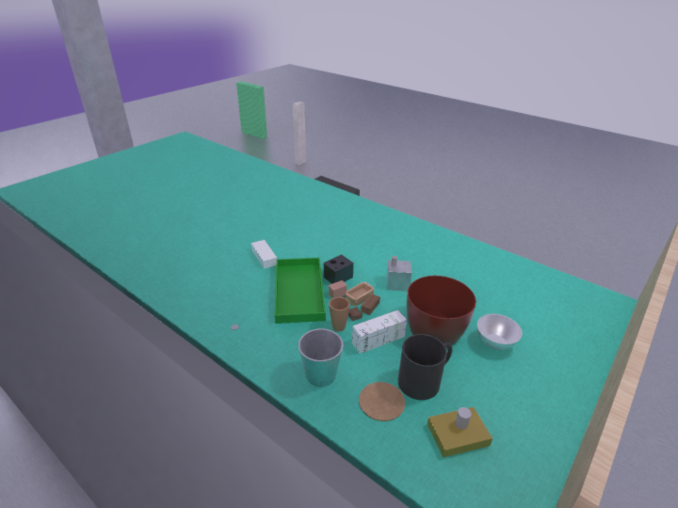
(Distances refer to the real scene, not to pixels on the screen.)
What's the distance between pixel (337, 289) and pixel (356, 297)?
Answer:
Around 2 inches
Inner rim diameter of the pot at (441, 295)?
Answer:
Around 6 inches
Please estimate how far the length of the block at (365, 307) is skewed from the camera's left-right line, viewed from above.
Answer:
Around 59 deg
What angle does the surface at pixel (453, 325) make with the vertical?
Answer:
Around 3 deg
